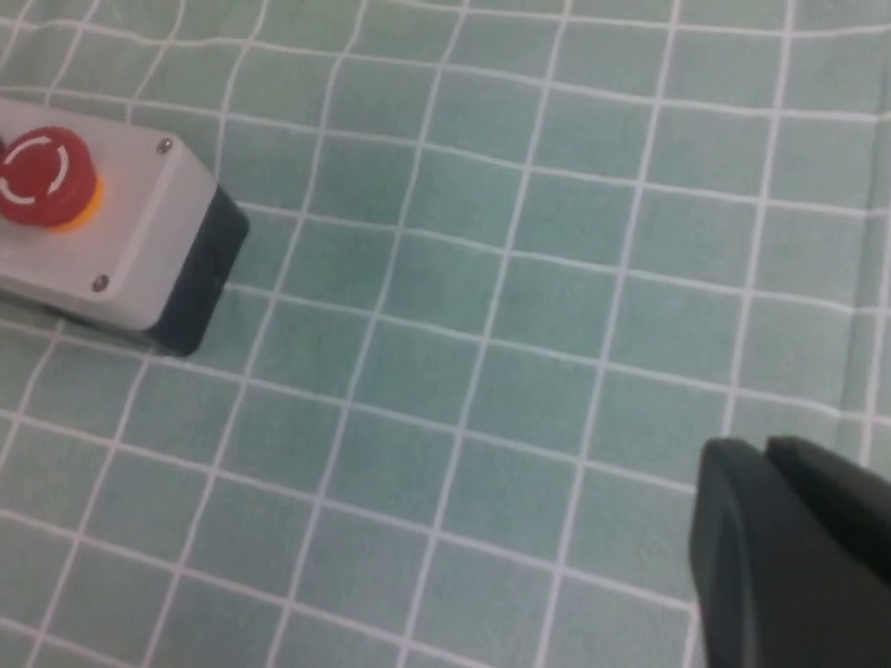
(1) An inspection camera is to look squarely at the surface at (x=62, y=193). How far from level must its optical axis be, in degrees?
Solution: 42 deg
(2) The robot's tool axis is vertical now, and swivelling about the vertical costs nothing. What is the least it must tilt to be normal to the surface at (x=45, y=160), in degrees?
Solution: 8 deg
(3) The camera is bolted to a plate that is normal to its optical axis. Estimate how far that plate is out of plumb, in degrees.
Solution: 67 deg
